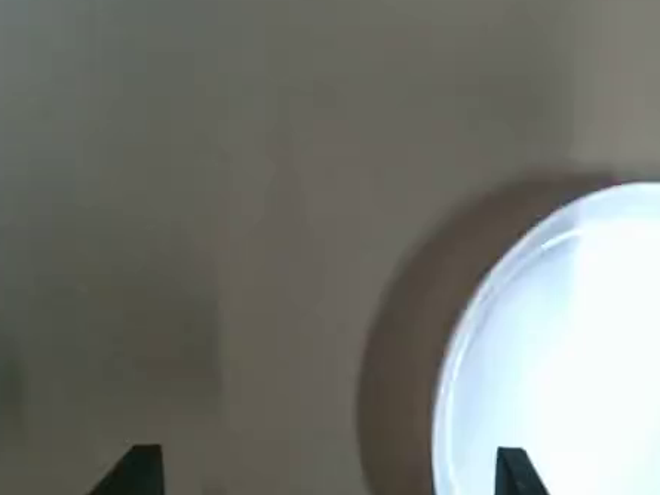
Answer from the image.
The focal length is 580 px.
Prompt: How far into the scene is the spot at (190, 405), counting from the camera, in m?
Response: 0.191 meters

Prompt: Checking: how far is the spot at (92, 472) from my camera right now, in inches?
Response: 7.2 inches

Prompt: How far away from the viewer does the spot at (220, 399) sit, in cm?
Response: 19.3 centimeters

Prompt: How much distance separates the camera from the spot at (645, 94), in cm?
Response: 23.5 centimeters

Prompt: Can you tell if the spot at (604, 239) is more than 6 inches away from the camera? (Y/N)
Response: Y

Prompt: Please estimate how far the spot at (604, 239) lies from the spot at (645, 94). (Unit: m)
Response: 0.066 meters

